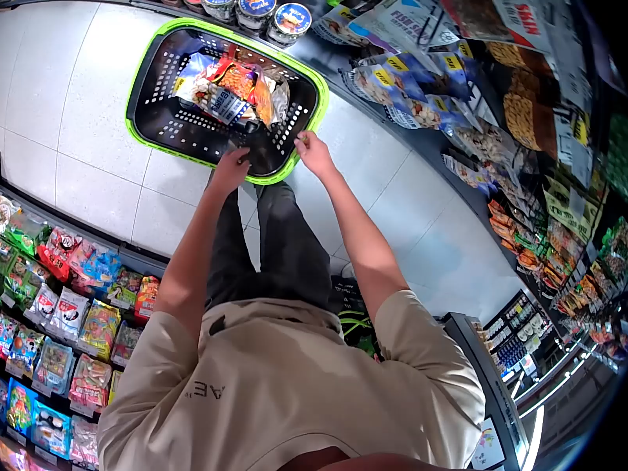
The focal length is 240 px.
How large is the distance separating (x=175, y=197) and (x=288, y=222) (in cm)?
76.1

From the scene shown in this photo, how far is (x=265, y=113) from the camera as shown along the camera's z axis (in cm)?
73.6

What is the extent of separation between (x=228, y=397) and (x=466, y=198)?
1706 millimetres

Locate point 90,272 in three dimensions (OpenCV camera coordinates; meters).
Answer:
(-1.083, 0.207, 0.797)

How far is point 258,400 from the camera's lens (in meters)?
0.188

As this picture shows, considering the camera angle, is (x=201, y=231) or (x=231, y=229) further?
(x=231, y=229)

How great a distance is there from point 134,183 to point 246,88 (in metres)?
0.731

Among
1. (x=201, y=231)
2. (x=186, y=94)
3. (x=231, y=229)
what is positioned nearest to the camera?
(x=201, y=231)

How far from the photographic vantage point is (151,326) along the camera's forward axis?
0.227m

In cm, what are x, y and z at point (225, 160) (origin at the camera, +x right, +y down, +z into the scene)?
(-18.4, -15.8, 46.6)

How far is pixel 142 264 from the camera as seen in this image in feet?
3.720

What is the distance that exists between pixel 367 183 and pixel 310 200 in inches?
13.57

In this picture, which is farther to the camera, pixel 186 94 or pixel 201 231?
pixel 186 94

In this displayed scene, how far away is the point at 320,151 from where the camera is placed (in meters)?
0.487

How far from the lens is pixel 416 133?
1.034m

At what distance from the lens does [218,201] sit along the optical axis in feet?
1.311

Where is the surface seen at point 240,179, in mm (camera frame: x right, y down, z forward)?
(-147, -113, 461)

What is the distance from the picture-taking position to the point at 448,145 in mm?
1084

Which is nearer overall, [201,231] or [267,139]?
[201,231]

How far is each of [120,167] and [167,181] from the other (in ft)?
0.874

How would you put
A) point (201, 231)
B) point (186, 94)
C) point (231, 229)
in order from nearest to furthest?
1. point (201, 231)
2. point (231, 229)
3. point (186, 94)

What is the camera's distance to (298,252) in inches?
21.54

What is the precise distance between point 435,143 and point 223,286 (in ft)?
3.816
